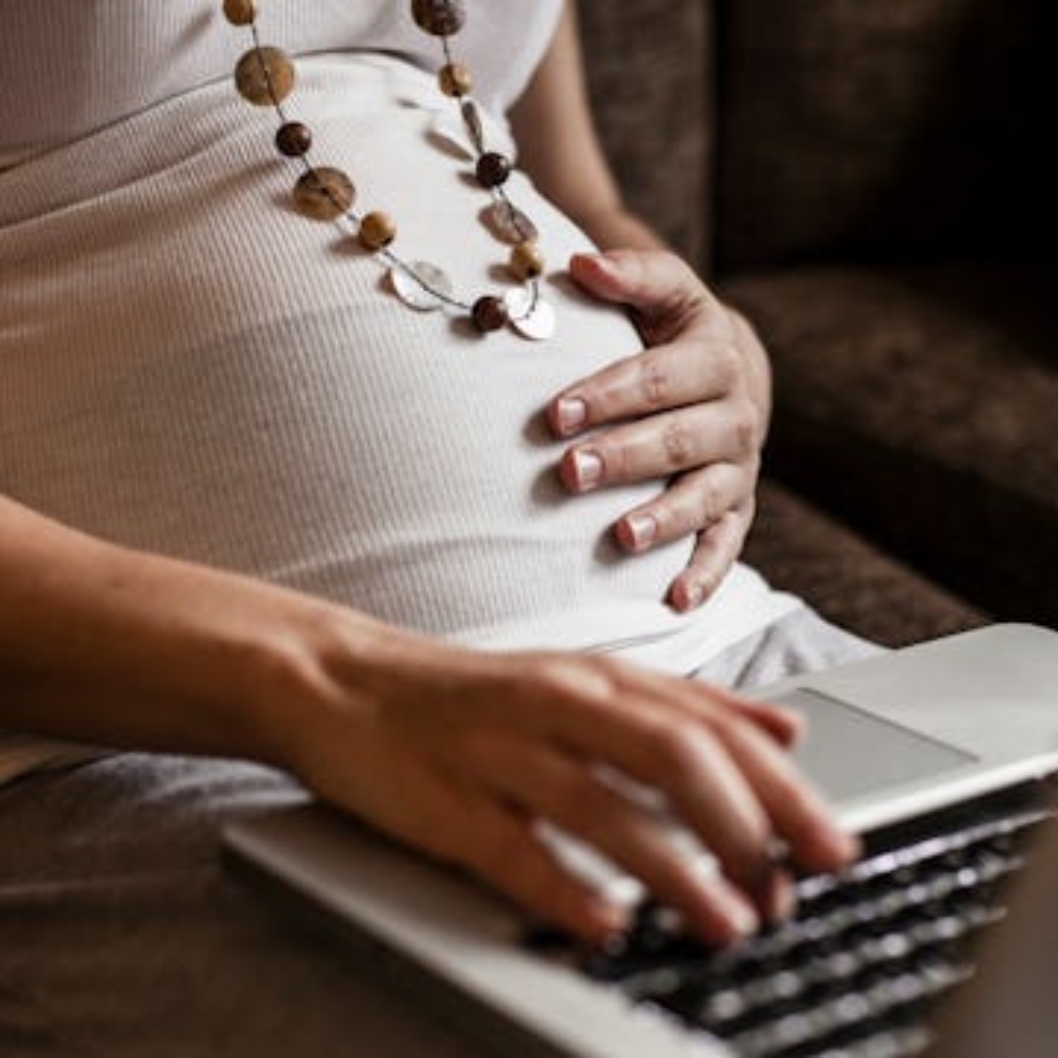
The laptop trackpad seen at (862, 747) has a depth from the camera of 1.04 m.
